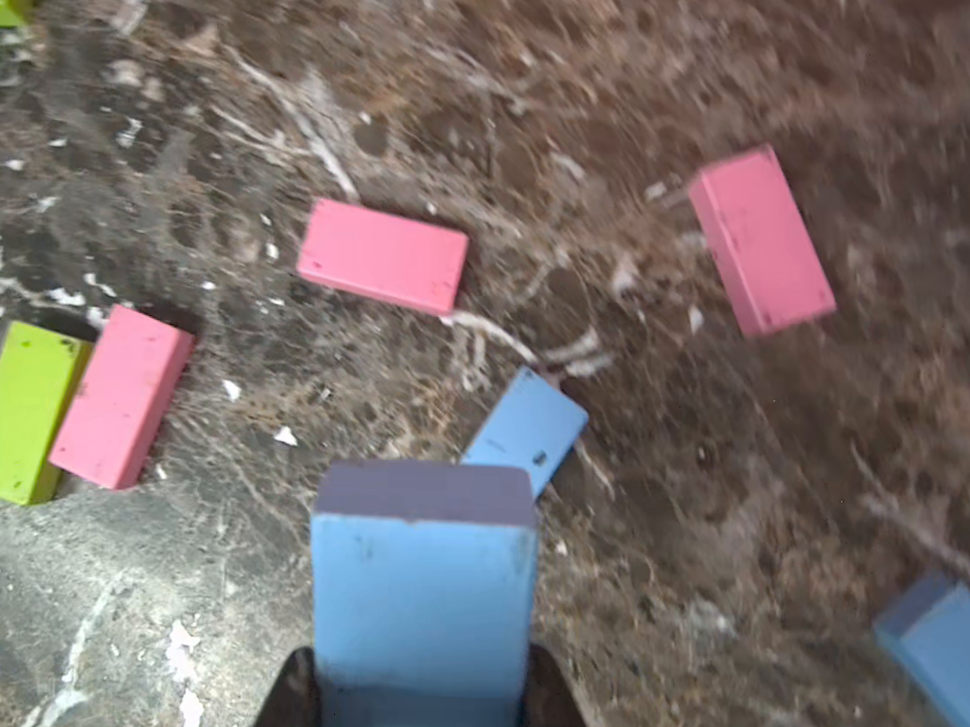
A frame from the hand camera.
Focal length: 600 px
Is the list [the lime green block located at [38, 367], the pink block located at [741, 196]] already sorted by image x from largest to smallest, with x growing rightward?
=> No.
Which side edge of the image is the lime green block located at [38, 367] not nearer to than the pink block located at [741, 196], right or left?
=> Right.
